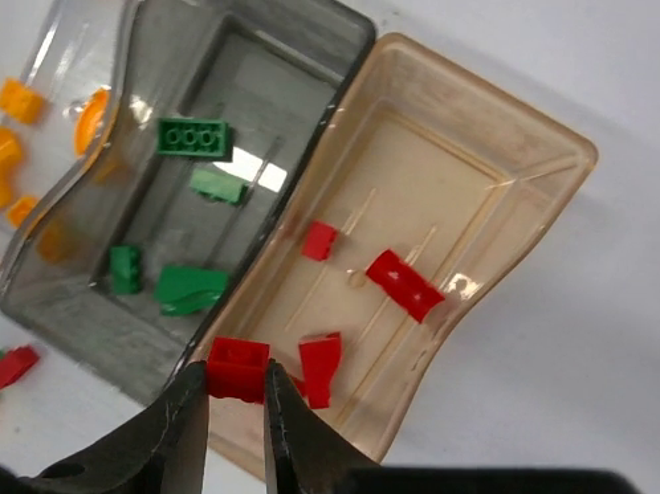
Because of the green lego at (183, 138), which side of the frame is the risky lane, left or right? Answer in JSON.
Answer:
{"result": "left"}
If the image were cropped to keep only x >= width / 2, would the green lego at (183, 138) be cut out? Answer in JSON.
Answer:
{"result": "yes"}
